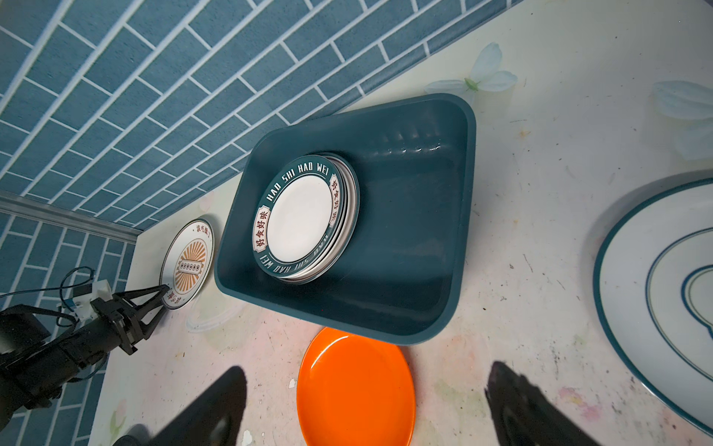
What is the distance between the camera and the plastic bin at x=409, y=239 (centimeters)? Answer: 31.7
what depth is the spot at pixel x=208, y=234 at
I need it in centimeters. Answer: 53.5
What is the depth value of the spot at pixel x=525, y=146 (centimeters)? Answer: 29.0
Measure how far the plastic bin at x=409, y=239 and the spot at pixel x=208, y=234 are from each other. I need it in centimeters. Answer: 44.5
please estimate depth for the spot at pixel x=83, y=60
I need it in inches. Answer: 14.2
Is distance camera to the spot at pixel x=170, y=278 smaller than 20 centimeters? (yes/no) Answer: no
